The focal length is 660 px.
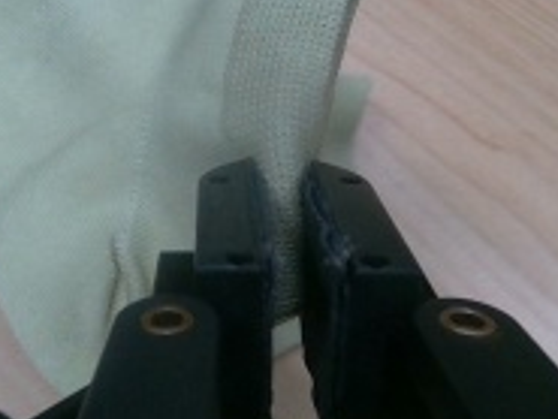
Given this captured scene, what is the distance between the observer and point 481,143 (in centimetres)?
22.7

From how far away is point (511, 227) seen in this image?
0.716 feet

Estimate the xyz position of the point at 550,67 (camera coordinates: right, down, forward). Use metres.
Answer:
(0.095, -0.050, 0.240)

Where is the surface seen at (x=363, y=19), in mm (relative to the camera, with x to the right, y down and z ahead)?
(30, -68, 238)

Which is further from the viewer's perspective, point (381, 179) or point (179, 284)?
point (381, 179)

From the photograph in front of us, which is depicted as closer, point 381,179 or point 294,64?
point 294,64

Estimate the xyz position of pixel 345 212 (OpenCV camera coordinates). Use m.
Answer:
(0.009, 0.000, 0.089)

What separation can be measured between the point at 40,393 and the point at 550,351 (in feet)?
0.495

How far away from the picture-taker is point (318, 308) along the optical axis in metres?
0.088

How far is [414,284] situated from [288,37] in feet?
0.151

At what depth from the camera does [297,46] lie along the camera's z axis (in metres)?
0.103

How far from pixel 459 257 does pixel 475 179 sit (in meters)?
0.028

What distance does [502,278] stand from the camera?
8.35 inches

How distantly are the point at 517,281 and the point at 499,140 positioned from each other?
1.91 inches

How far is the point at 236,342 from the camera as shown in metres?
0.079

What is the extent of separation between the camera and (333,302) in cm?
8.0

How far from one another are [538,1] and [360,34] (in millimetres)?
69

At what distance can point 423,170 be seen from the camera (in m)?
0.221

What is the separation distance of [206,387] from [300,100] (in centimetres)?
5.4

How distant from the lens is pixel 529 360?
69mm
